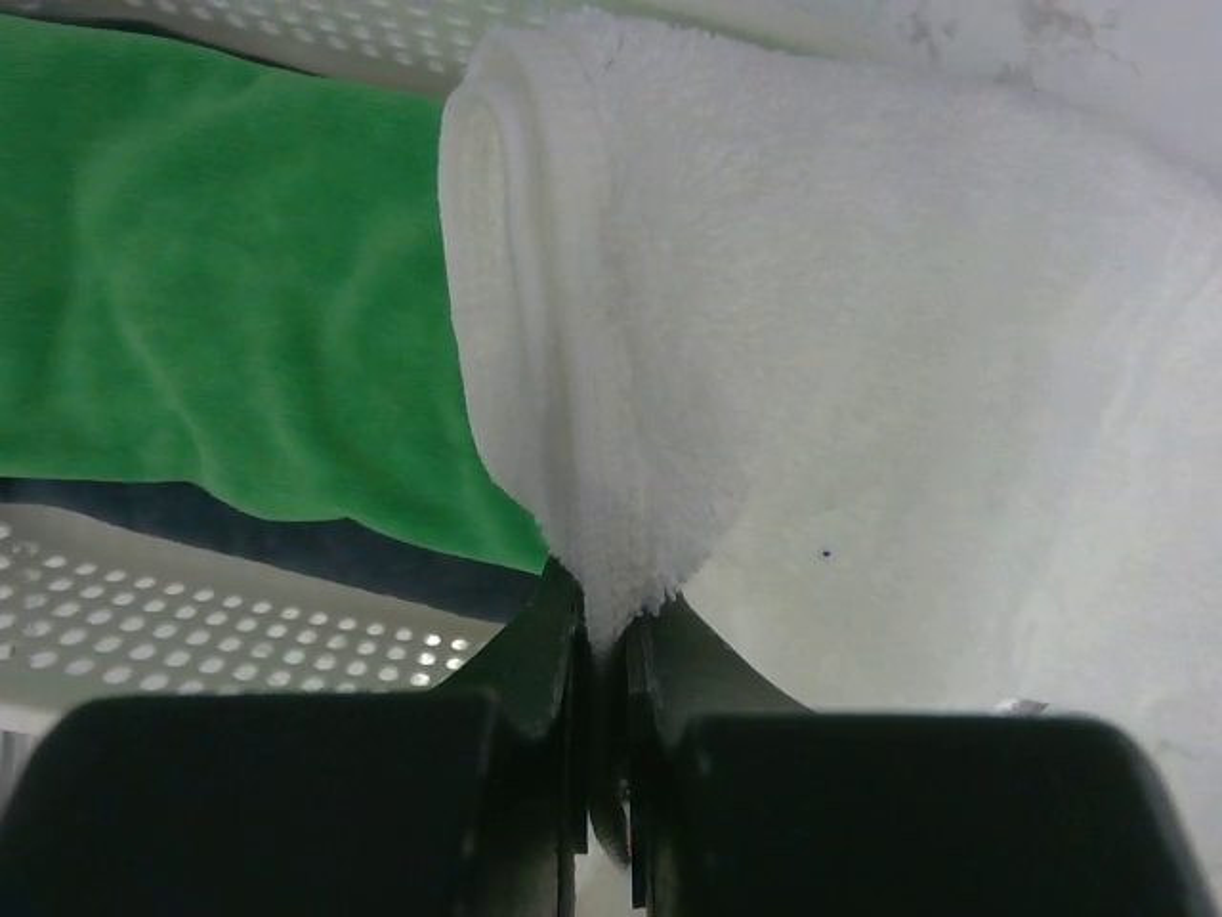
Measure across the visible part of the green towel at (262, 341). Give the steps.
Physical size ≈ 14.2 cm
Opposite edges: (233, 504), (309, 78)
Apparent size = √((309 − 233)² + (504 − 78)²) = 433 px
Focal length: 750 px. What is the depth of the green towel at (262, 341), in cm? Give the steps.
Depth = focal length × physical size / apparent size = 750 × 14.2 / 433 = 24.6 cm
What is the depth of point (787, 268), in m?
0.24
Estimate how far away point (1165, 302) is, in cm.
29.3
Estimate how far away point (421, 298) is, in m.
0.25
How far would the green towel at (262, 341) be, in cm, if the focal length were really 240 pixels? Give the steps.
Depth = focal length × physical size / apparent size = 240 × 14.2 / 433 = 7.9 cm
